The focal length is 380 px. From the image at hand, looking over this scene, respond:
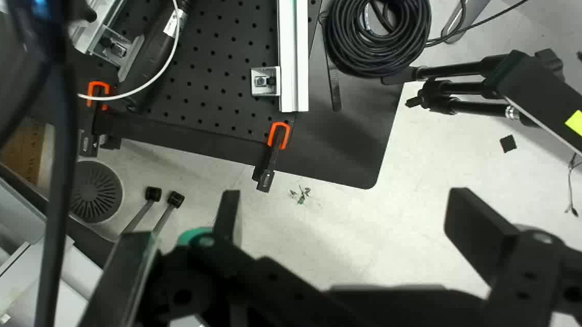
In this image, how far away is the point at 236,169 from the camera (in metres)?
1.328

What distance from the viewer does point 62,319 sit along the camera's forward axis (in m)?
0.725

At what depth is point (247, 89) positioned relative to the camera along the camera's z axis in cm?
55.3

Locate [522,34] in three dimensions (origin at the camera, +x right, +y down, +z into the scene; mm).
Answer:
(804, -452, 1350)

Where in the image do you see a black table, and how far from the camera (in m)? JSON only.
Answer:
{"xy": [339, 149], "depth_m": 0.593}

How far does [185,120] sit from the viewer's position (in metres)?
0.553

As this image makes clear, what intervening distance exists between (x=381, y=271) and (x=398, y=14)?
110.4 centimetres

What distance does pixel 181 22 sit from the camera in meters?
0.520

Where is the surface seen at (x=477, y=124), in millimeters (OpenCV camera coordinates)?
(674, -142, 1392)

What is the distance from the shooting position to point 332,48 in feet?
1.835

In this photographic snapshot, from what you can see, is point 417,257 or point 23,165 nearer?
point 23,165

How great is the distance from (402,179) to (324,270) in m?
0.446

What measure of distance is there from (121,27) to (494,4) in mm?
1280

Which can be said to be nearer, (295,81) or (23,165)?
(295,81)

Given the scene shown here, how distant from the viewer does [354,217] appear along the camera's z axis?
4.600ft

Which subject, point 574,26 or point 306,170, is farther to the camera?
point 574,26

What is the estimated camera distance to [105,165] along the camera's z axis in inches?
50.25

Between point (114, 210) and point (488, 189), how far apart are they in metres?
1.360
